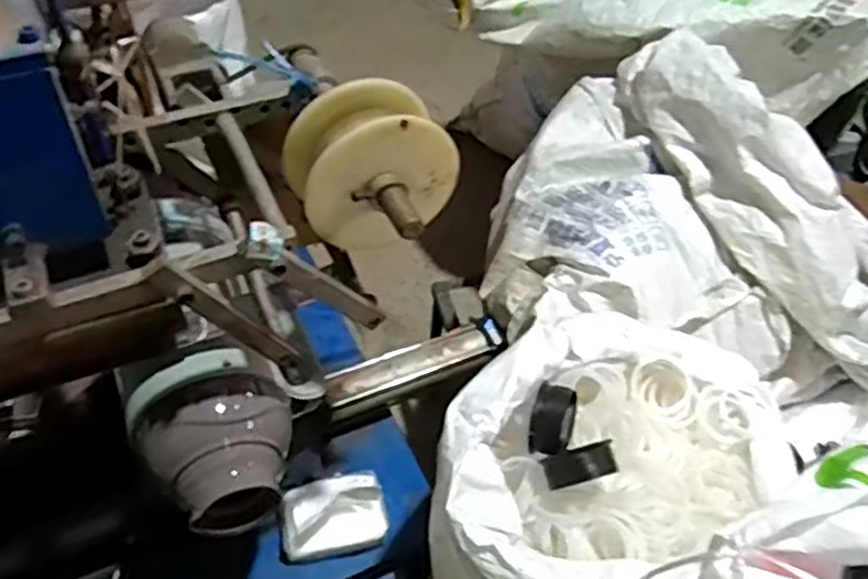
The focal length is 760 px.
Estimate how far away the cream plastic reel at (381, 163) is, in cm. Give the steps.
Opposite edges: (281, 161), (460, 161)
True size ≈ 15.6 cm
Size in pixels = 460 - 281 = 179 px
Distance = focal length · true size / size in pixels = 760 · 15.6 / 179 = 66.2 cm
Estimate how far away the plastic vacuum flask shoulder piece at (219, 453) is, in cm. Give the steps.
Opposite edges: (217, 348), (217, 536)
True size ≈ 18.0 cm
Size in pixels = 536 - 348 = 188 px
Distance = focal length · true size / size in pixels = 760 · 18.0 / 188 = 72.8 cm
